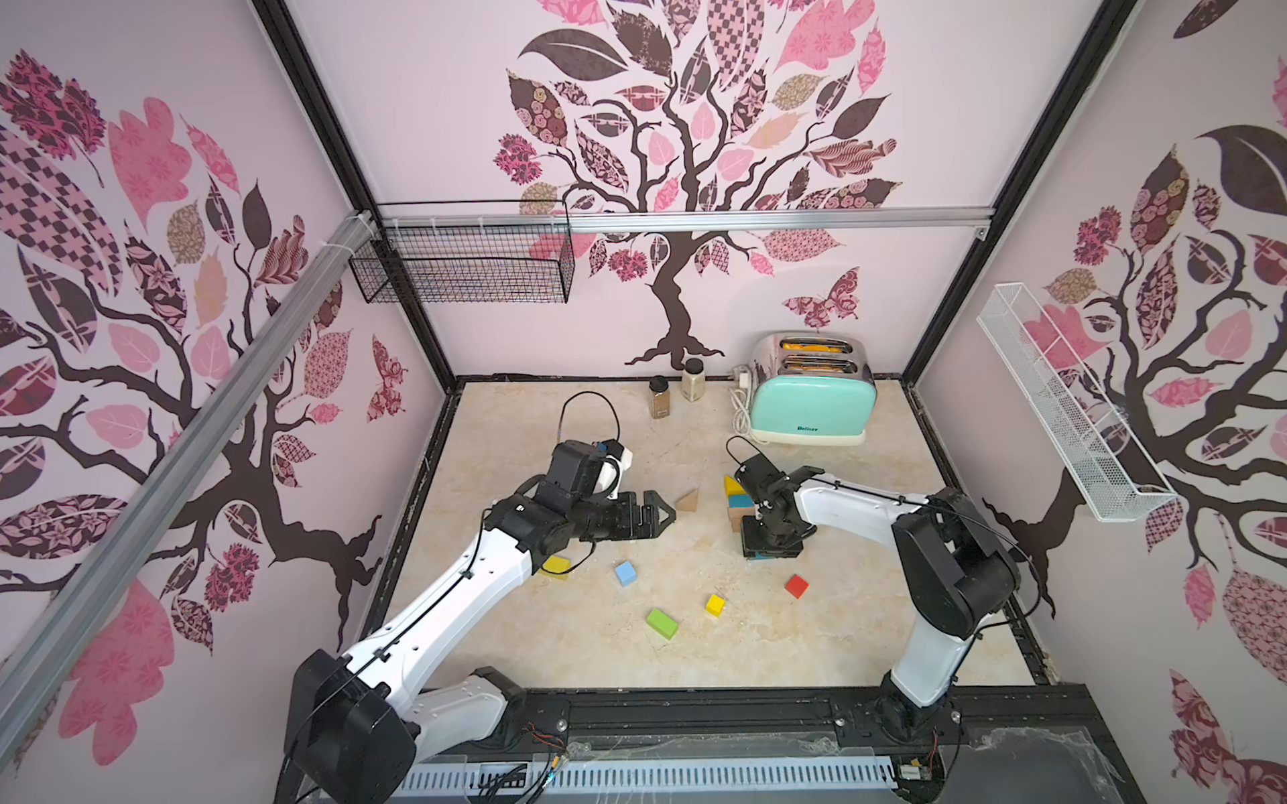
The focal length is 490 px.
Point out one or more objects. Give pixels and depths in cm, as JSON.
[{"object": "red cube block", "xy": [795, 585], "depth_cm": 89.2}, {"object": "green rectangle block", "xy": [661, 621], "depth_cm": 84.6}, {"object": "mint green toaster", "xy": [809, 389], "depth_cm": 99.2}, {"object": "white toaster power cord", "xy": [743, 376], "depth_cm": 109.2}, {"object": "brown spice jar", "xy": [661, 400], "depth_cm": 112.8}, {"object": "black base rail", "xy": [1011, 745], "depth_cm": 73.4}]
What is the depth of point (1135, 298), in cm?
68.9
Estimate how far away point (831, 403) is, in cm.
101.8
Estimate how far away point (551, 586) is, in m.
0.905
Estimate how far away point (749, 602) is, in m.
0.879
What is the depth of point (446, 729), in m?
0.536
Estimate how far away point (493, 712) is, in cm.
62.2
